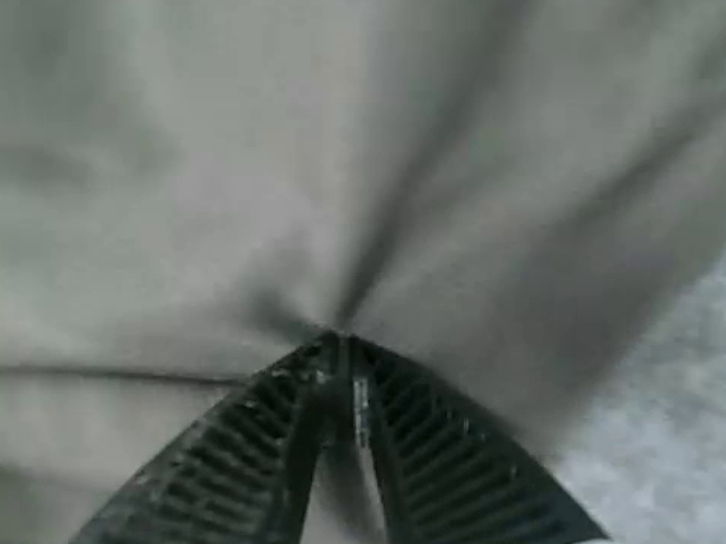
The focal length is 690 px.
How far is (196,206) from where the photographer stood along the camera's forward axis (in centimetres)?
11.5

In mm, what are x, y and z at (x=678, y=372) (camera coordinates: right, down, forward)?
(55, 18, 119)

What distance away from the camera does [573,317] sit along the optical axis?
115 mm

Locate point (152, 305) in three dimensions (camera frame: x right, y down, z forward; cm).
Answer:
(-3.6, 0.6, 12.1)

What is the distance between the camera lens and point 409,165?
4.17 inches

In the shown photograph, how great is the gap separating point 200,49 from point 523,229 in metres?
0.057

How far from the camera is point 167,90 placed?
108 mm

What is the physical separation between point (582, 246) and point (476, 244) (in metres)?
0.017

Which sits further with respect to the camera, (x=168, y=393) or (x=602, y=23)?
(x=168, y=393)

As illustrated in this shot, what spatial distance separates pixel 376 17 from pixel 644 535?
11.2 cm

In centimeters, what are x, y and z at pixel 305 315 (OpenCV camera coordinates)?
(-1.0, 0.8, 12.0)

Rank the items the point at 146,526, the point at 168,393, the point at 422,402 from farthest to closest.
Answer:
the point at 168,393
the point at 422,402
the point at 146,526

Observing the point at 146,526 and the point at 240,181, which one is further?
the point at 240,181

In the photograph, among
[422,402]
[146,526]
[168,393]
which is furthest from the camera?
[168,393]

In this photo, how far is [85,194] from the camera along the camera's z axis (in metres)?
0.118

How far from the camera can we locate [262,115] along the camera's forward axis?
10.7 centimetres

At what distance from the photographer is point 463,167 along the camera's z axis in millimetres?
107

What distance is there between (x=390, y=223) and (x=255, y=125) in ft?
0.086

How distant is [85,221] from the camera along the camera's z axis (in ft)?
0.390

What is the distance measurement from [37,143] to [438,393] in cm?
7.7

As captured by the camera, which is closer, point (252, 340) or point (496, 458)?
point (496, 458)

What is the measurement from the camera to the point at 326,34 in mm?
99

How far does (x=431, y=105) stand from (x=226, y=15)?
0.106 feet
